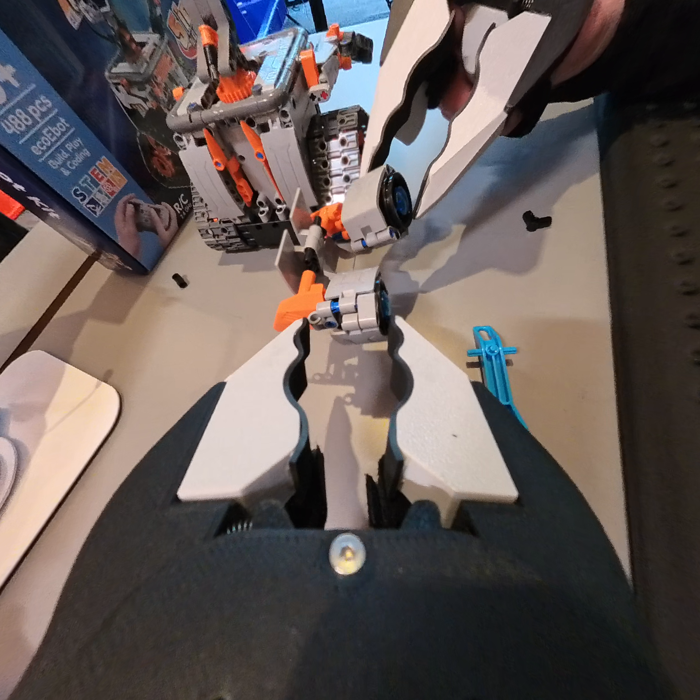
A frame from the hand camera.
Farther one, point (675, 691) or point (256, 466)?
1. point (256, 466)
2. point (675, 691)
2
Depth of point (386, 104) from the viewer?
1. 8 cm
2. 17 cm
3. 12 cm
2
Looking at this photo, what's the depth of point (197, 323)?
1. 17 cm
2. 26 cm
2
